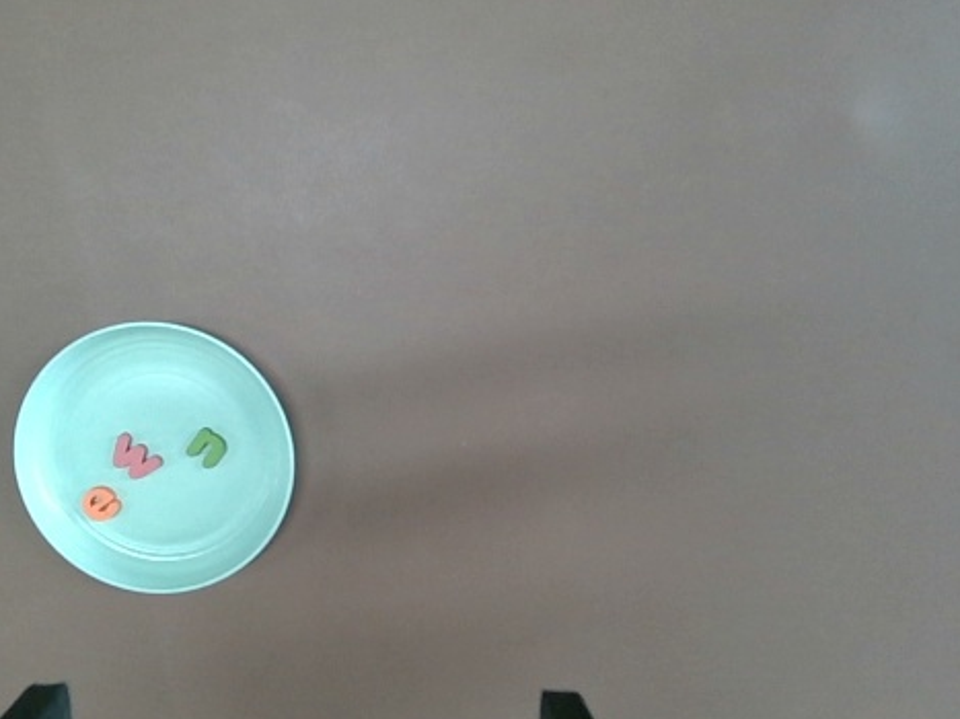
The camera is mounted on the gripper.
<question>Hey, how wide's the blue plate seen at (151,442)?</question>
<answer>20 centimeters.</answer>
